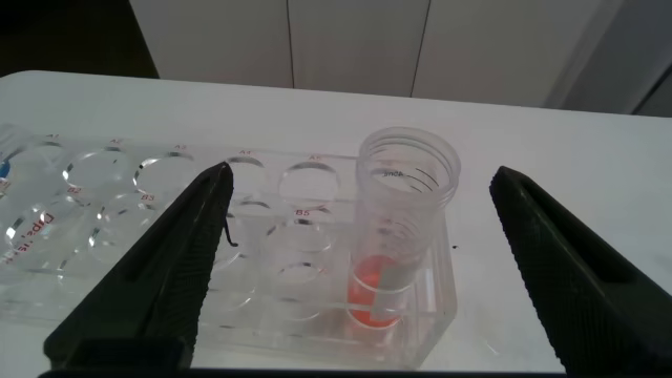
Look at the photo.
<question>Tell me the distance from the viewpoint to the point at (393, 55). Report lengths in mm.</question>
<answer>Roughly 983 mm.</answer>
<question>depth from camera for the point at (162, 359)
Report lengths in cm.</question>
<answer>It's 6.2 cm away.</answer>
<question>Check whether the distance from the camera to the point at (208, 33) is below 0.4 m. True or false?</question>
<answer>false</answer>
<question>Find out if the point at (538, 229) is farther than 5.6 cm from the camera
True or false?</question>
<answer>true</answer>
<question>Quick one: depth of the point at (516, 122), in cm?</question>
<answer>It's roughly 30.7 cm from the lens.</answer>
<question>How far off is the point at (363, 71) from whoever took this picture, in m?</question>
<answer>I'd say 1.048 m.</answer>
